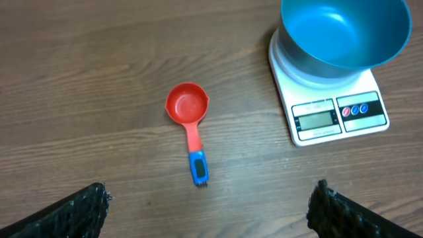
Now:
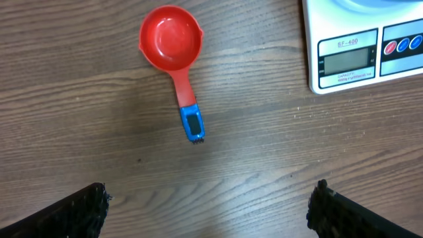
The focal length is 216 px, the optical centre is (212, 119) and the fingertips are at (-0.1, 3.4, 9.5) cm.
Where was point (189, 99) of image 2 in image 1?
[197, 146]
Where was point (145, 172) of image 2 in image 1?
[152, 216]
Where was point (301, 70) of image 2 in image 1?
[283, 129]
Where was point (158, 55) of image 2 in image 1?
[177, 114]
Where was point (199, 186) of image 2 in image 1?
[202, 235]
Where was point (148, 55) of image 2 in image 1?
[171, 113]
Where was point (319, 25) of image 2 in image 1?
[290, 96]
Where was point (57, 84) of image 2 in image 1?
[99, 136]
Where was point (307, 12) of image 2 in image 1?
[280, 88]
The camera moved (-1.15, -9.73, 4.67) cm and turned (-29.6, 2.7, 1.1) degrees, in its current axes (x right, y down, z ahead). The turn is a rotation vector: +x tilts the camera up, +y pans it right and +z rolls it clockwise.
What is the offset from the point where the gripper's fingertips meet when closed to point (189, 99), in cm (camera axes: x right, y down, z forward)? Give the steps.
Match in image 1: (197, 146)
Lens distortion: small
Without the rotation = (197, 146) rotated by (29.6, -2.7, -1.1) degrees = (184, 30)
Parallax in y = 30 - 99 = -69 px
Pixels from centre = 30 - 119 = -89 px
Depth = (focal length * move down - pixels from centre * move ahead) / parallax = (216 * (-9.73) - (-89) * 4.67) / (-69) = (-2101.68 - (-415.63)) / (-69) = -1686.05 / (-69) = 24.4 cm
Right of the camera = (x - centre x) * depth / focal length = (189 - 212) * 24.4 / 216 = -2.6 cm
Down from the camera = (y - centre y) * depth / focal length = (99 - 119) * 24.4 / 216 = -2.3 cm
Offset = (right, down, depth) - fingertips = (-2.6, -2.3, 24.4) - (-0.1, 3.4, 9.5) = (-2.5, -5.7, 14.9) cm
If I closed now, would that point be between the fingertips? no
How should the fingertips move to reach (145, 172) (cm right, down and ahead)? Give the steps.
Match in image 1: (152, 216)
Lens distortion: small
Without the rotation = (152, 216) rotated by (29.6, -2.7, -1.1) degrees = (147, 100)
Parallax in y = 100 - 172 = -72 px
Pixels from centre = 100 - 119 = -19 px
Depth = (focal length * move down - pixels from centre * move ahead) / parallax = (216 * (-9.73) - (-19) * 4.67) / (-72) = (-2101.68 - (-88.73)) / (-72) = -2012.95 / (-72) = 28.0 cm
Right of the camera = (x - centre x) * depth / focal length = (145 - 212) * 28.0 / 216 = -8.7 cm
Down from the camera = (y - centre y) * depth / focal length = (172 - 119) * 28.0 / 216 = 6.9 cm
Offset = (right, down, depth) - fingertips = (-8.7, 6.9, 28.0) - (-0.1, 3.4, 9.5) = (-8.6, 3.5, 18.5) cm
If I closed now, would that point be between the fingertips? no
